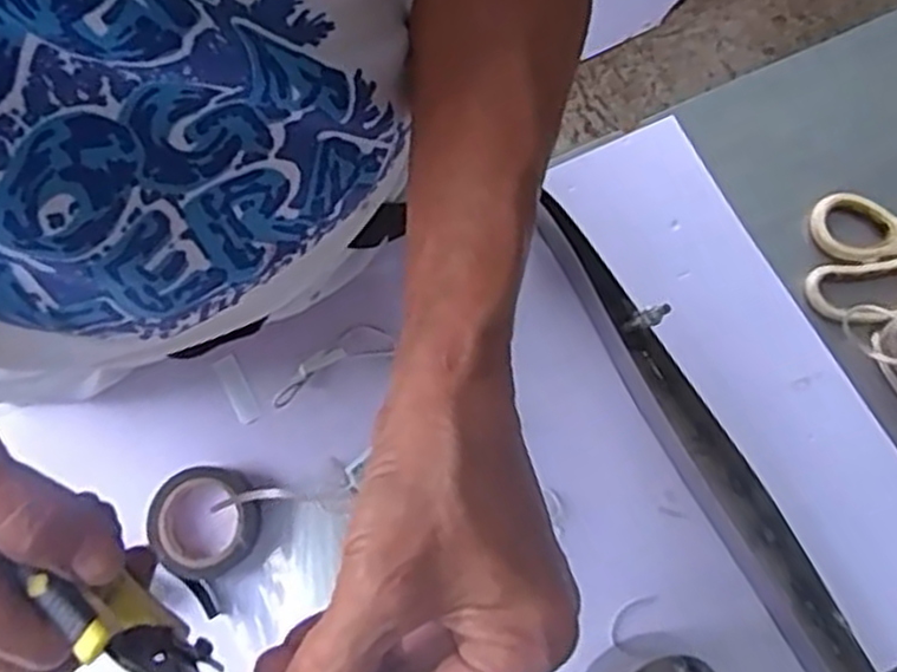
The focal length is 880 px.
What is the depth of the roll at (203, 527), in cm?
45.3
